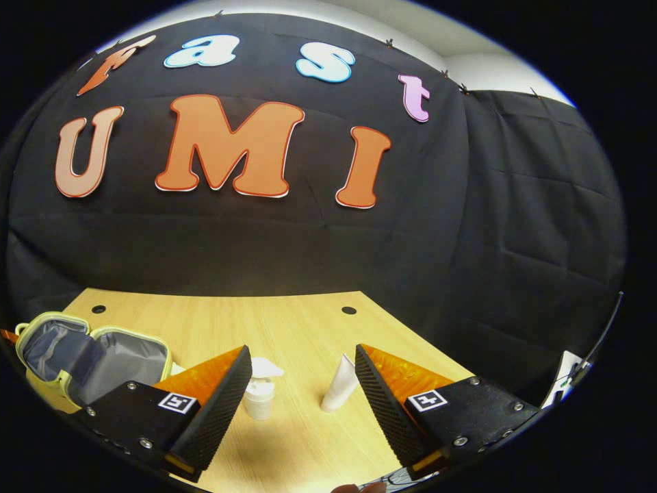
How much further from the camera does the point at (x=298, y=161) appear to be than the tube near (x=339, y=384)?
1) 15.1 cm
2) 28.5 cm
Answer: 2)
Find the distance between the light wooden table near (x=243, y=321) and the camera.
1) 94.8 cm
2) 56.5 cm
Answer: 2)
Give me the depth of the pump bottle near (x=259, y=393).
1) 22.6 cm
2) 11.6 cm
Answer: 1)
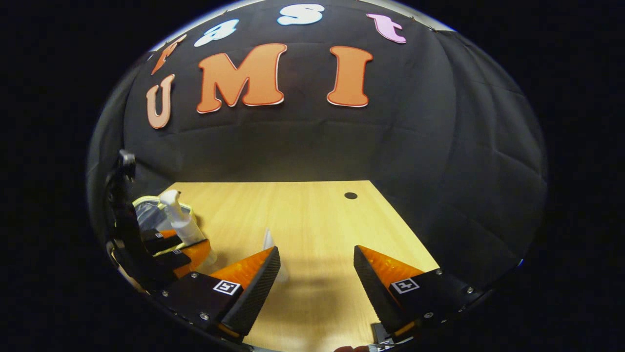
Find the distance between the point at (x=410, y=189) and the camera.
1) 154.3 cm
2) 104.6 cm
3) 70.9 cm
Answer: 3)
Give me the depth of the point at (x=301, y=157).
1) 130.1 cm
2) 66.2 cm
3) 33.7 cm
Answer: 2)
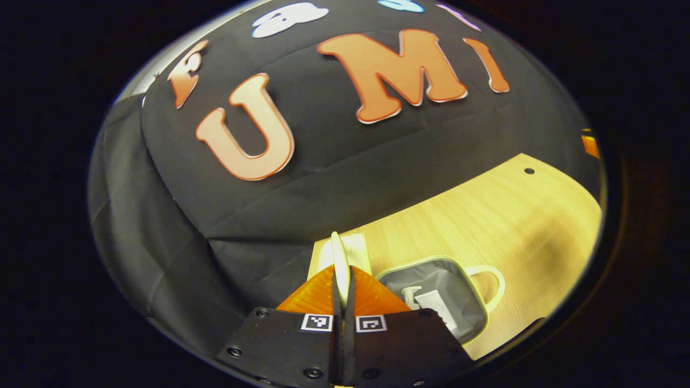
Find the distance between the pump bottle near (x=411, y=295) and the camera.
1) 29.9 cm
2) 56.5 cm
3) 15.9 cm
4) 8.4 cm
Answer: 1)
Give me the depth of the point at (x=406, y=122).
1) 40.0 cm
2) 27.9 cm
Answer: 1)
